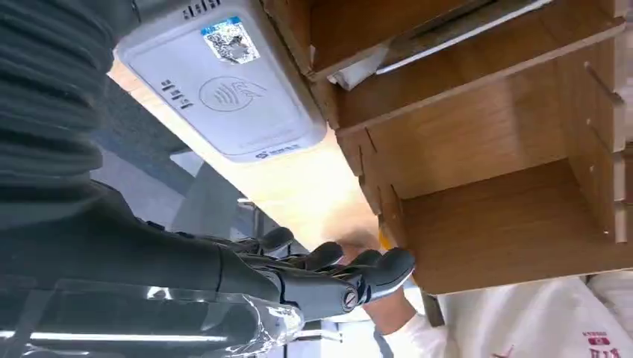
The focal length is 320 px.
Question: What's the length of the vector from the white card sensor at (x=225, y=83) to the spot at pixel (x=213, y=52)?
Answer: about 2.1 centimetres

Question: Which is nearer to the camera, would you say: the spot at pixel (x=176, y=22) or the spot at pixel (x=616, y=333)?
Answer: the spot at pixel (x=176, y=22)

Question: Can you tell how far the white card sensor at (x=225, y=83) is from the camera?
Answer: about 18.5 centimetres

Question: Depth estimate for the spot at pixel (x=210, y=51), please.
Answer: about 16.7 centimetres

